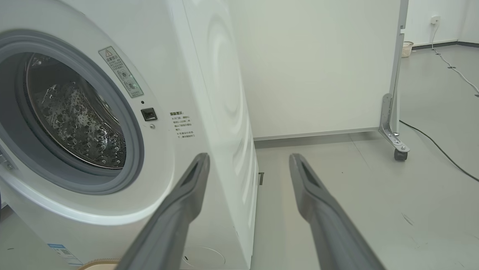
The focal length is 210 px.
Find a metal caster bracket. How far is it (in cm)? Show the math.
Position in the image: (384, 129)
Edges: (382, 103), (400, 160)
Size in pixels = sqrt((400 - 382)**2 + (160 - 103)**2) = 60 px
Physical size ~ 25.6 cm
Depth = focal length * physical size / size in pixels = 210 * 25.6 / 60 = 89.6 cm
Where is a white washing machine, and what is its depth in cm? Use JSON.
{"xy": [111, 97], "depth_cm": 33.2}
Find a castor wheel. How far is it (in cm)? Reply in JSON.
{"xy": [401, 156], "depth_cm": 80.1}
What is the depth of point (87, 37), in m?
0.292
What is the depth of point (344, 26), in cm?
74.1
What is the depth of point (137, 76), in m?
0.310
